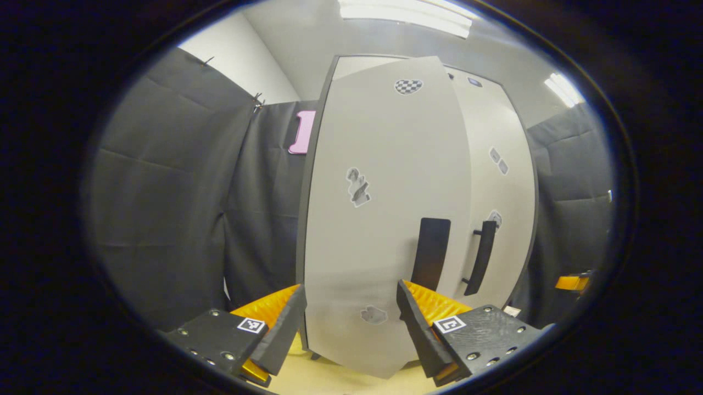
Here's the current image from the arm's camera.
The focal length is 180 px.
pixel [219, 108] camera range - 67.9 cm
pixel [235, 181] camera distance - 86.5 cm
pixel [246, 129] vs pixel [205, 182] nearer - Pixel [205, 182]
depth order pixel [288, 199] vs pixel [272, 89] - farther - Pixel [272, 89]
